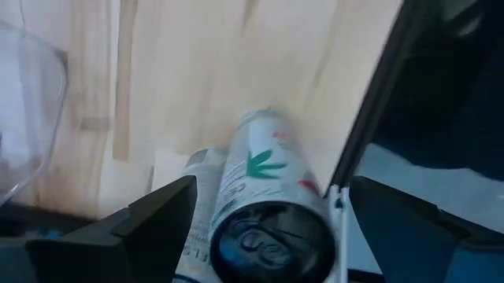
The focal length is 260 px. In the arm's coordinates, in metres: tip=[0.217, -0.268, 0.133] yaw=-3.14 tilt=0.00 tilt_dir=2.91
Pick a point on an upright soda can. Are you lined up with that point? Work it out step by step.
Upright soda can: pixel (268, 228)
Where the gripper would land: (277, 187)
Offset right in the picture ≈ -0.004 m
Offset up in the picture ≈ -0.013 m
Picture right, in the arm's axes = (cos(yaw), sin(yaw)) = (cos(-3.14), sin(-3.14)) = (-1.000, -0.002)
Picture up, in the arm's axes = (-sin(yaw), cos(yaw)) = (0.002, -1.000)
Move = offset right × picture right + offset up × picture up = -0.004 × (-1.000, -0.002) + (-0.013) × (0.002, -1.000) = (0.004, 0.013) m
Goal = tip + move = (0.217, -0.268) + (0.004, 0.013) = (0.221, -0.255) m
Distance to move = √(0.004² + 0.013²) = 0.014 m
Lined up (within 0.02 m)? 0.014 < 0.02, so yes
